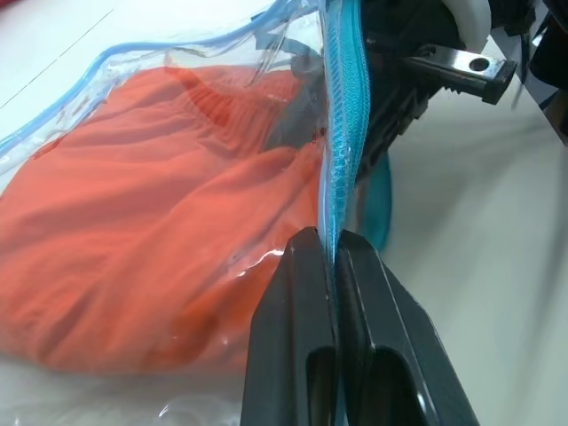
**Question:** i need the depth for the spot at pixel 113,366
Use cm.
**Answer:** 11.9 cm

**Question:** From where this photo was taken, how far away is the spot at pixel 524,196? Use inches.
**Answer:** 7.7 in

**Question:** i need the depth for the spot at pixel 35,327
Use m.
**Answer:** 0.121 m

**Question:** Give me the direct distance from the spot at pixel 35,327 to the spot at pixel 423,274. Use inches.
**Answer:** 6.3 in

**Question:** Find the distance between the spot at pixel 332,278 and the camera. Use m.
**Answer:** 0.075 m

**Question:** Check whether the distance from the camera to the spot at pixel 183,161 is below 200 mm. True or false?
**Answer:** True

